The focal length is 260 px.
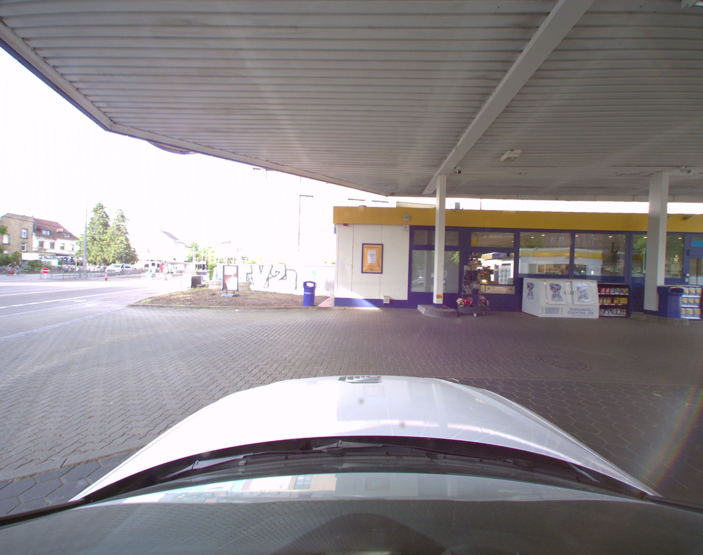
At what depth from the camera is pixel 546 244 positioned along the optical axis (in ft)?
43.0

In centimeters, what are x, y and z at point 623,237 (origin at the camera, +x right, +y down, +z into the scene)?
(931, -132, 919)

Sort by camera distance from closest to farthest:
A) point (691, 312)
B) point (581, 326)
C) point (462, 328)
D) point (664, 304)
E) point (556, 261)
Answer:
point (462, 328), point (581, 326), point (664, 304), point (691, 312), point (556, 261)

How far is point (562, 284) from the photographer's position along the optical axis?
8271mm

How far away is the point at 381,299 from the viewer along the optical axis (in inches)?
369

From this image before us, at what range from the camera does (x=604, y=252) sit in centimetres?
1399

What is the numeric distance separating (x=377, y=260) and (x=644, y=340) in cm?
699

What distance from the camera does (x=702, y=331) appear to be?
6.85 m

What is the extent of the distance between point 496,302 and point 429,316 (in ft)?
9.89

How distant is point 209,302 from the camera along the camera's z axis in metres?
10.8

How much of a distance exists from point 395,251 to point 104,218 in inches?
3338

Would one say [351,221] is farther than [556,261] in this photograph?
No

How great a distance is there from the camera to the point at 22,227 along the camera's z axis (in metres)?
59.7

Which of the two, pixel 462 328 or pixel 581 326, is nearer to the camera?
pixel 462 328

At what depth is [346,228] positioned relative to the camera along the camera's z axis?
940 cm

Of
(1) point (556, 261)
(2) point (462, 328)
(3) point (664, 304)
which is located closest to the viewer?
(2) point (462, 328)

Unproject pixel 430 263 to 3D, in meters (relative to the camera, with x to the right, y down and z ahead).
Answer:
(2.65, -0.43, 9.39)

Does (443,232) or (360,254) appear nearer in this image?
(443,232)

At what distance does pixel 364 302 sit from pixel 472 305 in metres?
3.53

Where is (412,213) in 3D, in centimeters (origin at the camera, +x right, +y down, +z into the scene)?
(197, -216, 923)

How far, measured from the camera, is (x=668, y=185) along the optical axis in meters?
9.34

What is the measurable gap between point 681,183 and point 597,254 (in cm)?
499

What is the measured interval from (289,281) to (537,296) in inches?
496
